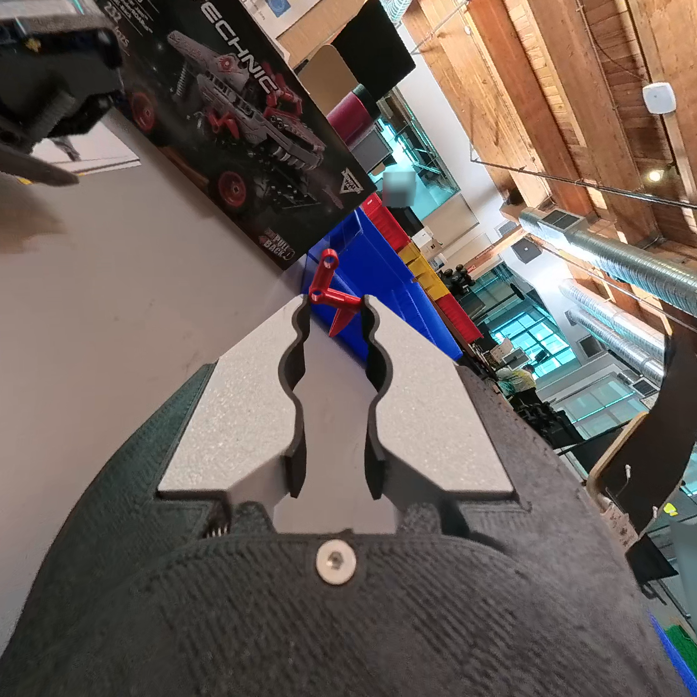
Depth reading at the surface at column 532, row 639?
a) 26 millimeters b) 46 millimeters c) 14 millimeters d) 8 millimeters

b

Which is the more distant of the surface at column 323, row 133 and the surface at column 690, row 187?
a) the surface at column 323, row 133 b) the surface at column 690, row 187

b

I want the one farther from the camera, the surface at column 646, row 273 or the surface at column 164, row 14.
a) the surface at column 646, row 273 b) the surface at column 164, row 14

a

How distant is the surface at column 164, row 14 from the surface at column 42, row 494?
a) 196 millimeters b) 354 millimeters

b

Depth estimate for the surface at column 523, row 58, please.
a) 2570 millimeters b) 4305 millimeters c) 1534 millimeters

b

